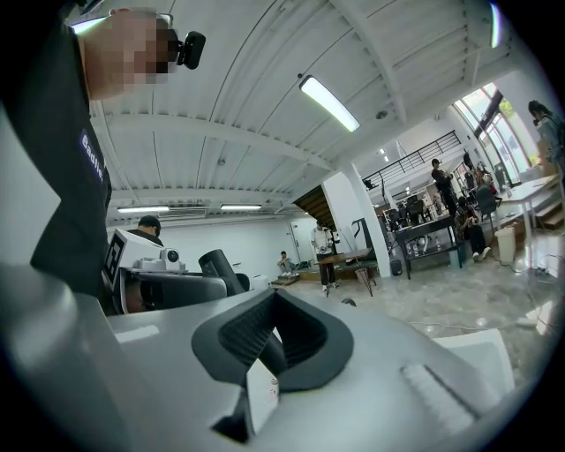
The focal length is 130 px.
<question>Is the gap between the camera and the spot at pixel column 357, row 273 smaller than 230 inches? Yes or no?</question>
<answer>Yes</answer>
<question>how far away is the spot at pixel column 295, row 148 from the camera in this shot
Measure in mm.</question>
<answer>~2320 millimetres</answer>
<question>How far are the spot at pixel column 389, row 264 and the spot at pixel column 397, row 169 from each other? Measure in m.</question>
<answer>~6.47 metres</answer>
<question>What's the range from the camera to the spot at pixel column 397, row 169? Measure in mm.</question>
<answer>~5520 millimetres</answer>
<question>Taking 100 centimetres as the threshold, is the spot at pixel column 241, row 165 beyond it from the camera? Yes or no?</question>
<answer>Yes</answer>
